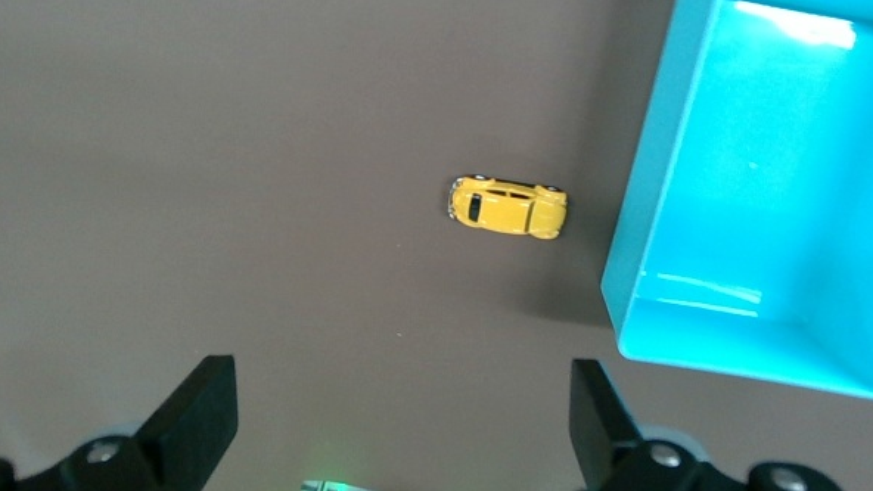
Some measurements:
I need to line up with the yellow beetle car. How far sideways?
right 4.7 centimeters

Give the along-axis distance from the fingertip plane to the yellow beetle car.
34.3 centimeters

